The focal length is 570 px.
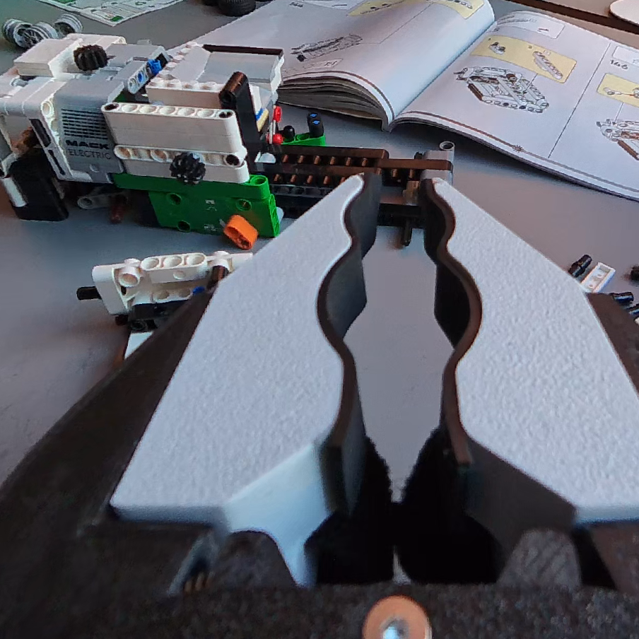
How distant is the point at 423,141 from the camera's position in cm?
31.4

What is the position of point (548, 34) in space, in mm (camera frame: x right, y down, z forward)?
(166, -205, 361)

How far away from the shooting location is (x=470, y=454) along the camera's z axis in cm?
7.0

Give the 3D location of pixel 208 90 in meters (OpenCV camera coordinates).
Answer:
(-0.045, -0.101, 0.245)

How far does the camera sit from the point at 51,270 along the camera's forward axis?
272mm

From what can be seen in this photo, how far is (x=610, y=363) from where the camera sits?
3.04 inches

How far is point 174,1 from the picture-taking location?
487 millimetres

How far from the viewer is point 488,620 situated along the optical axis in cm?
5.3

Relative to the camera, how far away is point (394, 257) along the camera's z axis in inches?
10.02

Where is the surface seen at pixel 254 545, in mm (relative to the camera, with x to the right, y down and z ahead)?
(-5, 23, 65)

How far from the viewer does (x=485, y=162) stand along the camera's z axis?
11.62 inches

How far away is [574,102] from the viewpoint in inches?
12.44
